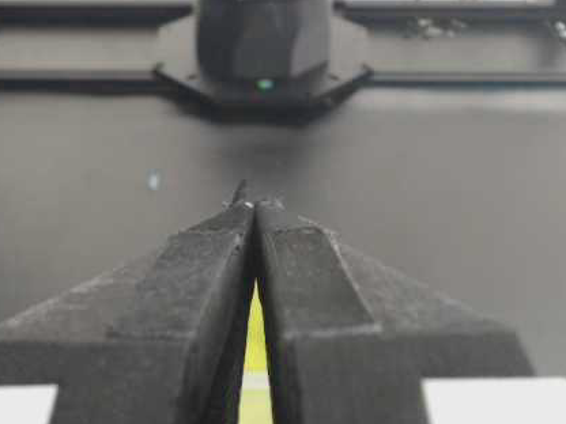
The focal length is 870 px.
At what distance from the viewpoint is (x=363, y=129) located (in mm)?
739

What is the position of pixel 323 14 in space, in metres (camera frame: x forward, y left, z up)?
(0.756, -0.035, 0.174)

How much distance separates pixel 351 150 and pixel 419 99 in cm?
11.9

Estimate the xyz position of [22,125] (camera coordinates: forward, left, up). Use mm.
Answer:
(738, 224, 74)

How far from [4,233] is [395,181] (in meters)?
0.291

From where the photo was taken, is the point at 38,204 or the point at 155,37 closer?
the point at 38,204

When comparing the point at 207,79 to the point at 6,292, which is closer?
the point at 6,292

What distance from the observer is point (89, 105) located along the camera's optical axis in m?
0.773

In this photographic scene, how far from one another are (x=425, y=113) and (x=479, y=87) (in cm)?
7.8

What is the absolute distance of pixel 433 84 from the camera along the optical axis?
0.810 metres

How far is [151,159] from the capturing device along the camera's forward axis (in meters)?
0.692

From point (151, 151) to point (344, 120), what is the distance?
172mm

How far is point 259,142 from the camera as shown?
0.719m

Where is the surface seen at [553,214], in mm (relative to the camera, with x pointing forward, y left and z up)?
(635, -197, -1)

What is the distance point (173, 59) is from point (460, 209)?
313 millimetres

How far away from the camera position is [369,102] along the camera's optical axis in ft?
2.574

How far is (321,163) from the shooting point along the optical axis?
0.689 metres

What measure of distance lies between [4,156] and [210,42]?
0.659 ft

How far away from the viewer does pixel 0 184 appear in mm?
657

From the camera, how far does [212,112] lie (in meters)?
0.762
